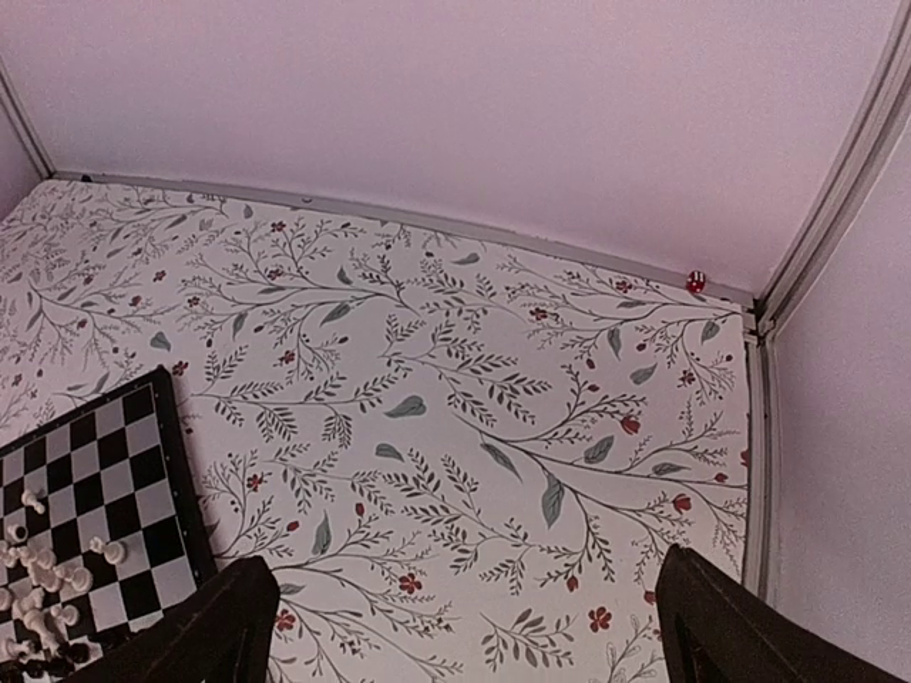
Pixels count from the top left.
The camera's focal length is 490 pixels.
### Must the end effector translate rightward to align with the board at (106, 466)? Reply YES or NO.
NO

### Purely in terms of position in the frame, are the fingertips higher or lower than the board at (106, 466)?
lower

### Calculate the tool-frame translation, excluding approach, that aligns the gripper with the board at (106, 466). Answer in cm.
28.7 cm left, 14.1 cm down

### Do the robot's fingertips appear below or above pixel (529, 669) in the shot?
above

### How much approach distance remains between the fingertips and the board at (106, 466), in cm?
18.0 cm

